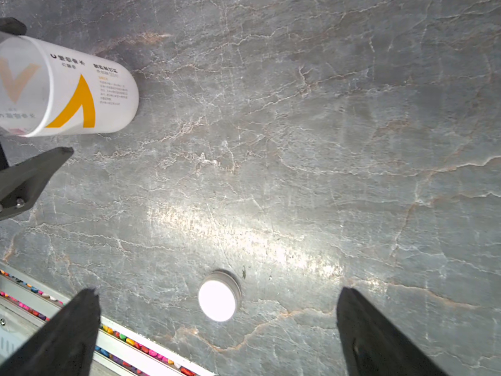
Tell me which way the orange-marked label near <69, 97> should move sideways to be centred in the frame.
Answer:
right
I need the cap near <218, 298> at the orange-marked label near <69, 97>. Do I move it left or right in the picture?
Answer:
left
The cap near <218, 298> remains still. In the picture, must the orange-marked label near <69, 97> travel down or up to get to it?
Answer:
down
